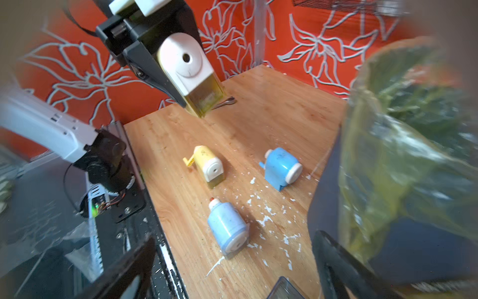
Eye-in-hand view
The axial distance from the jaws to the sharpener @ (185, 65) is 129 mm.
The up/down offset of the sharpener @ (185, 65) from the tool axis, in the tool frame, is 80 mm up.
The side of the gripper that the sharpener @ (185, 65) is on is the left.
